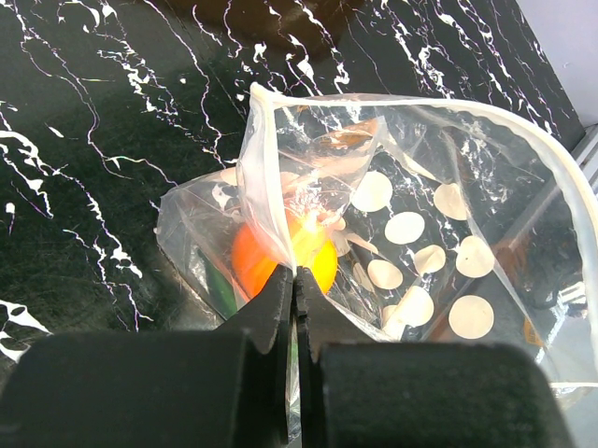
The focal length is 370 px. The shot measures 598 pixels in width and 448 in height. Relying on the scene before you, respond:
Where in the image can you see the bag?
[420,234]

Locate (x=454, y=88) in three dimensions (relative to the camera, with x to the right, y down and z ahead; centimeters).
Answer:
(19.2, -17.4, 45.0)

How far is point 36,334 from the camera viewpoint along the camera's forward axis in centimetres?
22.7

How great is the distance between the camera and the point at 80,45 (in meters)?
0.27

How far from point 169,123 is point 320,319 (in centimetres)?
24.6

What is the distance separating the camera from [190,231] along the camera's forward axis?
0.28 m

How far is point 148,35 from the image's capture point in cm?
29.0

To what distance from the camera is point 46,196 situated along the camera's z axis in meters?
0.24

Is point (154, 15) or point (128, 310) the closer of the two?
point (128, 310)

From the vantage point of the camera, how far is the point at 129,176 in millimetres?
266

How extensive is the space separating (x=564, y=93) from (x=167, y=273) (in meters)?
0.65

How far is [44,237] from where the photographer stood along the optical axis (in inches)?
9.33

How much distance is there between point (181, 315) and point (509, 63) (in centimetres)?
55.0

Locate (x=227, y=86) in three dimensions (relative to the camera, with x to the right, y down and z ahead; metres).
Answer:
(-0.063, -0.122, 0.314)

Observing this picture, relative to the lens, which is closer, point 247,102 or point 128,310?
point 128,310

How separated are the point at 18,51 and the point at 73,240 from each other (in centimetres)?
13.6

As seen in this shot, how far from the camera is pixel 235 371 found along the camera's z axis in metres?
0.04

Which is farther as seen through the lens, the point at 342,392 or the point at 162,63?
the point at 162,63
